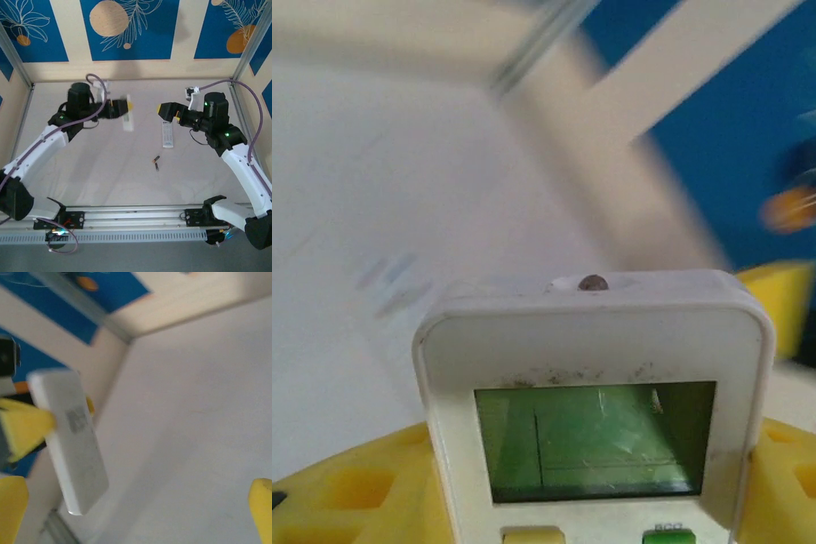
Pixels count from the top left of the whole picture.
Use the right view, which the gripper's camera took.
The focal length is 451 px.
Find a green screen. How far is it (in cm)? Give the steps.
Position in the image: (597, 441)
Endpoints: (483, 446), (707, 437)
Size in the image = sqrt((707 - 483)^2 + (446 - 437)^2) = 224 px
Actual size ≈ 3.7 cm
Distance = focal length * actual size / size in the image = 451 * 3.7 / 224 = 7.4 cm
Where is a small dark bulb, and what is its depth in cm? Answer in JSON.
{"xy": [593, 283], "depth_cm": 7.3}
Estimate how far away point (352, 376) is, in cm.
36.2
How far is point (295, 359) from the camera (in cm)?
33.9
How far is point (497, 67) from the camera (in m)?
0.771
